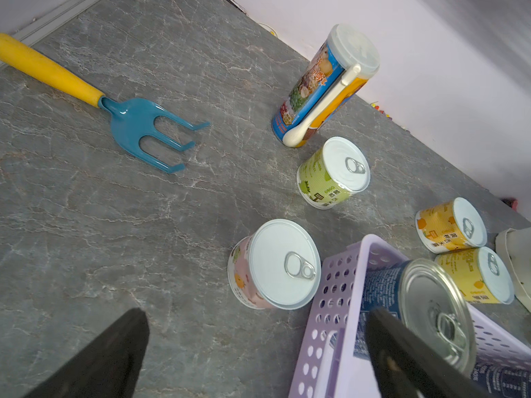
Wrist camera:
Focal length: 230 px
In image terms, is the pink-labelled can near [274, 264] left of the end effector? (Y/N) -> N
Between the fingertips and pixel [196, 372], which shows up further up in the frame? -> the fingertips
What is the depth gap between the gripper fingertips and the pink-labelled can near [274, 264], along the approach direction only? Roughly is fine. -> roughly 10 centimeters
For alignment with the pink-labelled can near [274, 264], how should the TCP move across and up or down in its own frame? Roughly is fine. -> 2 centimeters right / 6 centimeters down
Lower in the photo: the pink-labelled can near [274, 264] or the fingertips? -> the fingertips
